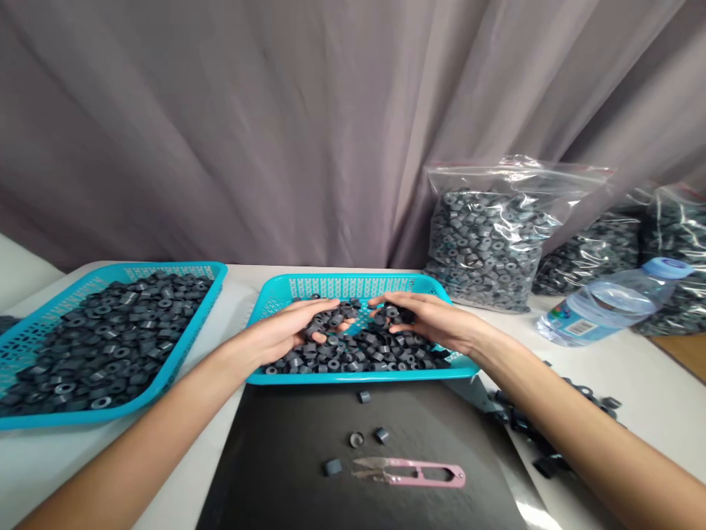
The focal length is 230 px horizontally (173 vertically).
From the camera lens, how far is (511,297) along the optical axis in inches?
14.44

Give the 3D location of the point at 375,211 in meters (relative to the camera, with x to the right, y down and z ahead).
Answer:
(0.035, -0.113, 0.376)

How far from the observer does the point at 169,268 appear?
0.40 metres

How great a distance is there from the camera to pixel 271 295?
36.3 cm

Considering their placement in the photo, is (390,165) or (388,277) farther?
(388,277)

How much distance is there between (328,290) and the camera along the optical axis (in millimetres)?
403

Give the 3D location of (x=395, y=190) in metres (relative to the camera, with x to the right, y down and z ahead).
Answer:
(0.063, -0.147, 0.349)

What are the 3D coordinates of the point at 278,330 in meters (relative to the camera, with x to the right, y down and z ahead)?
(-0.077, 0.089, 0.239)

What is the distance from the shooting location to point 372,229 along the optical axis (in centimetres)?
40.7

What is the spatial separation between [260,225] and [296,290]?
0.17 metres

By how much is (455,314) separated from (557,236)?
1.164 feet

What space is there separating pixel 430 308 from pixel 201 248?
45.4cm

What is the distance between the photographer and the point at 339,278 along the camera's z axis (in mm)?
394

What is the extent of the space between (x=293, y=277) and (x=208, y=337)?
166 millimetres

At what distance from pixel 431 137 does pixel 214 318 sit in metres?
0.48

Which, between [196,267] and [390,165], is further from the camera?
[196,267]

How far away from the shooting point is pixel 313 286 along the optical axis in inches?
15.68

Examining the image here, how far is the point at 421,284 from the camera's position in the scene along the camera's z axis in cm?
39.5

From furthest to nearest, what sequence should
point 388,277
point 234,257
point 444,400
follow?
point 234,257 → point 388,277 → point 444,400

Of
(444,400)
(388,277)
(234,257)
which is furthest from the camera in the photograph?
(234,257)

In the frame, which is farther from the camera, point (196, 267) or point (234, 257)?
point (234, 257)

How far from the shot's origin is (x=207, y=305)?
1.064 feet

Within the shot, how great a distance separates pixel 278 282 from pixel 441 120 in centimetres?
36.8
